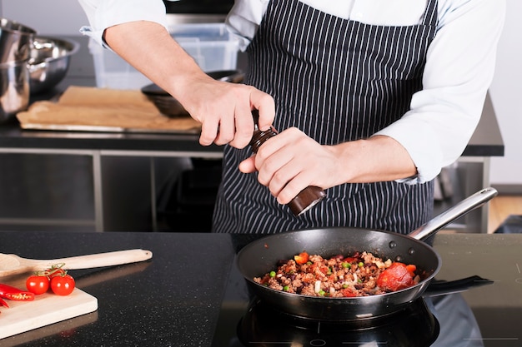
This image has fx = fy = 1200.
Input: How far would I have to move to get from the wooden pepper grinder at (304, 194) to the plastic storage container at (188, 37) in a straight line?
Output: 5.1 ft
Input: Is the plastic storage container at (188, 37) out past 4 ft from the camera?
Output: Yes
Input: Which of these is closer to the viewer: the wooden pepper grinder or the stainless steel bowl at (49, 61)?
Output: The wooden pepper grinder
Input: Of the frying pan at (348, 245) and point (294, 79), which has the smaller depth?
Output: The frying pan at (348, 245)
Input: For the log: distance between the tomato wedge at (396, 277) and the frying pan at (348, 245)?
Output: 0.4 ft
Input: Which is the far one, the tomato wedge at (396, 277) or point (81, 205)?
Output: Point (81, 205)
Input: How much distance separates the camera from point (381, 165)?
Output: 5.8 ft
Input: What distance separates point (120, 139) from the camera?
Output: 8.6 ft
